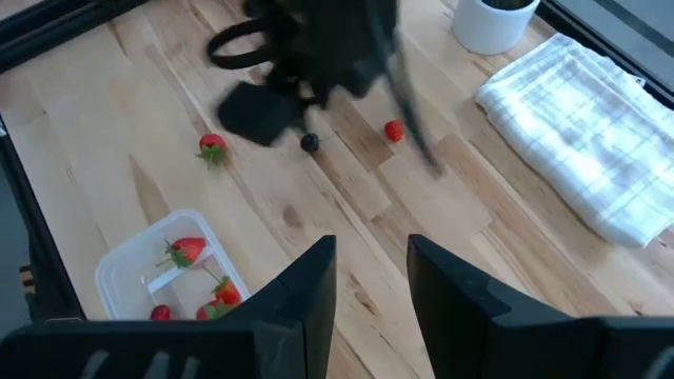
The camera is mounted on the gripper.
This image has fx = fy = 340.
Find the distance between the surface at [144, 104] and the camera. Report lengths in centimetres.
48.3 centimetres

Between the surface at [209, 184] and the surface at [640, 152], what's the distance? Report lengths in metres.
0.526 metres

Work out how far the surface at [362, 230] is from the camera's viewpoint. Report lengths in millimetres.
410 millimetres

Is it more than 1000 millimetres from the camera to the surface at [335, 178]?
no

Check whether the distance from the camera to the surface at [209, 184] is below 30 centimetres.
no

